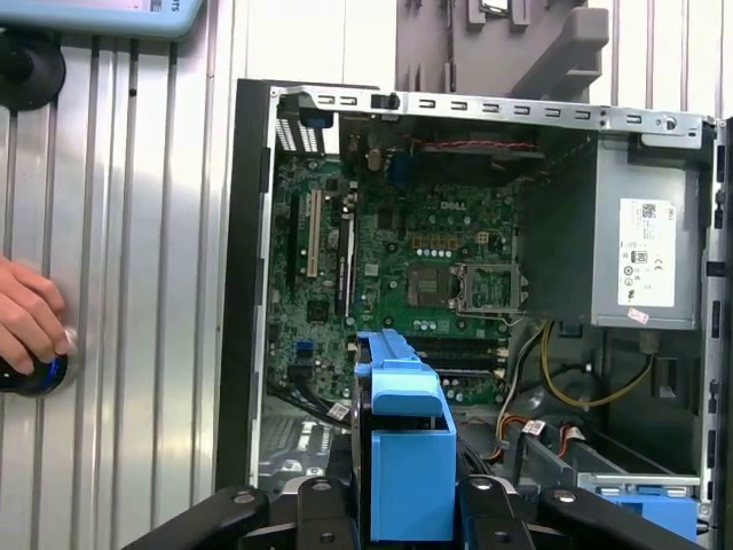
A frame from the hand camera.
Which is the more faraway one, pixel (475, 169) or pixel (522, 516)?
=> Pixel (475, 169) is further away.
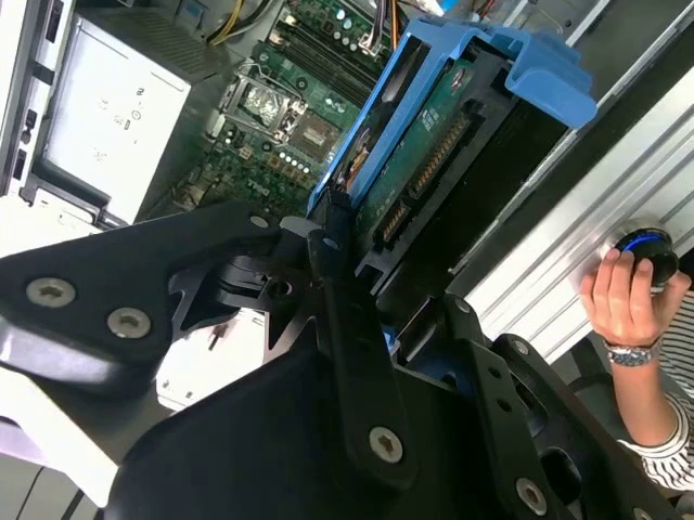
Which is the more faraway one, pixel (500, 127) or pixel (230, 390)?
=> Pixel (500, 127) is further away.
